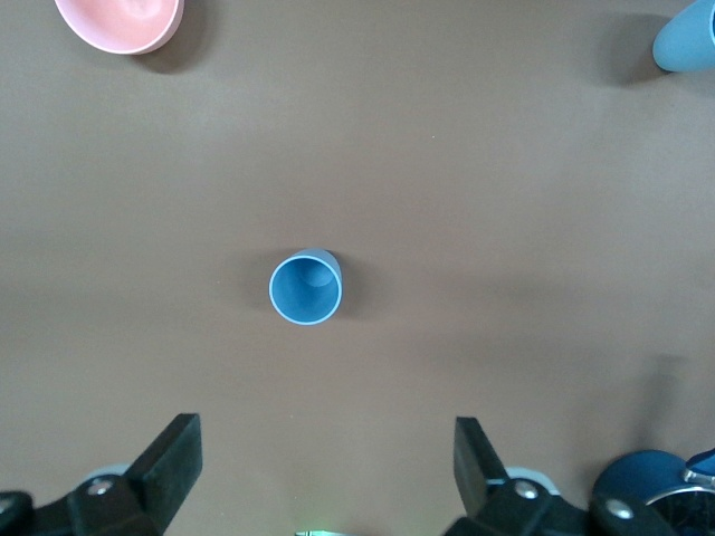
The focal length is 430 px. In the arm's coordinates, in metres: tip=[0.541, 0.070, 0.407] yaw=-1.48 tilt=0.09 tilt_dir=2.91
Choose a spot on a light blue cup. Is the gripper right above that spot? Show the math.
Light blue cup: at (306, 281)
Spot straight below the gripper: (358, 251)
Offset right in the image ≈ -0.069 m
Offset up in the image ≈ -0.041 m
Image right, in the arm's axes = (cos(yaw), sin(yaw)) = (cos(-1.48), sin(-1.48)) = (0.091, -0.996)
Image up, in the arm's axes = (-sin(yaw), cos(yaw)) = (0.996, 0.091)
Move = offset right × image right + offset up × image up = -0.069 × (0.091, -0.996) + (-0.041) × (0.996, 0.091) = (-0.047, 0.065) m
Target = tip + move = (0.541, 0.070) + (-0.047, 0.065) = (0.494, 0.135) m
Distance to move = √((-0.047)² + 0.065²) = 0.080 m
Lined up (within 0.02 m)? 0.080 ≥ 0.02, so no
